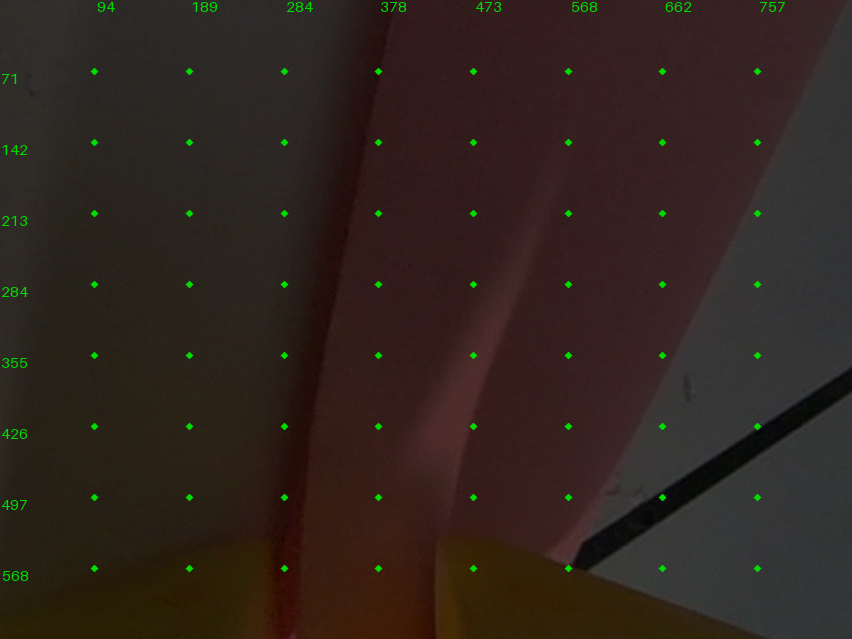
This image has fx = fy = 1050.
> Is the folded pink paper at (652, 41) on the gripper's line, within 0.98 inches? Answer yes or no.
No
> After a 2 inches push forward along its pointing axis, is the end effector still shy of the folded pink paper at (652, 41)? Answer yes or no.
No
